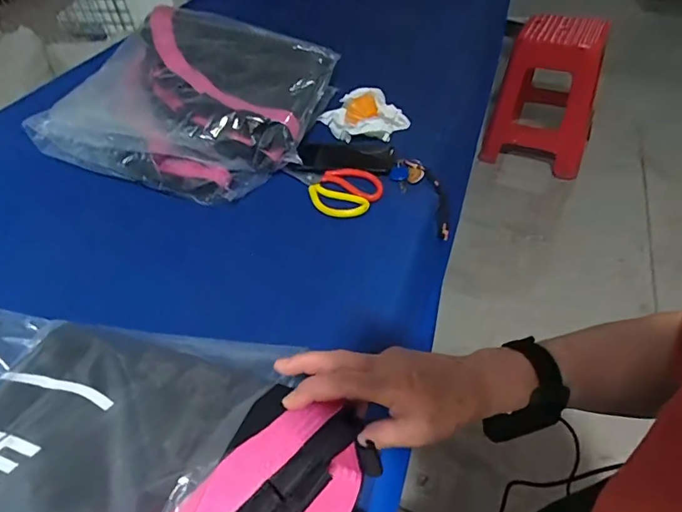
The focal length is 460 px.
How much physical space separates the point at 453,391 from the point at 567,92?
1985mm

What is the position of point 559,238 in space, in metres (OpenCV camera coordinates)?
(0.810, -0.064, 1.704)

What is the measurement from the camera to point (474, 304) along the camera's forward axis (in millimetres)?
1434

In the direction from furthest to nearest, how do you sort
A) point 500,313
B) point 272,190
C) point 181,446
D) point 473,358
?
point 500,313 → point 272,190 → point 473,358 → point 181,446

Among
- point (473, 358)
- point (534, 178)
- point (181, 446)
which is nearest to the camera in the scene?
point (181, 446)

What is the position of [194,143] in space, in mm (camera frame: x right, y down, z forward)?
(-228, -175, 717)

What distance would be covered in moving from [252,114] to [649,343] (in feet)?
1.96

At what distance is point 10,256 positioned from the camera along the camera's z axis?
0.90m

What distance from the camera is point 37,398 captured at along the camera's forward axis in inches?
16.42

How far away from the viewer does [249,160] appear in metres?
0.76

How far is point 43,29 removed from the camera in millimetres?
2008

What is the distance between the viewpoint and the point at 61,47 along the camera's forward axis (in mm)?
1935

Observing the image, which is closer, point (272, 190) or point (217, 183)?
point (217, 183)

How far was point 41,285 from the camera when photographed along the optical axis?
93.3 cm

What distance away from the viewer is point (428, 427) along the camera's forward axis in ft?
1.22

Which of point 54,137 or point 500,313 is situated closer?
point 54,137

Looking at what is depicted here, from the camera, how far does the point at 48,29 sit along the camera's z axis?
2007mm

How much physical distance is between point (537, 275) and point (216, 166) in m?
1.34

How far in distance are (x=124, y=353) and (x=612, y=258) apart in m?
1.53

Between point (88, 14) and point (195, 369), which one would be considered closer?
point (195, 369)

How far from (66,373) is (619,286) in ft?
5.55

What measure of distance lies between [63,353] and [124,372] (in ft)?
0.32

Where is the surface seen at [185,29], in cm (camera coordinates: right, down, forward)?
(-28.4, -41.3, 84.0)
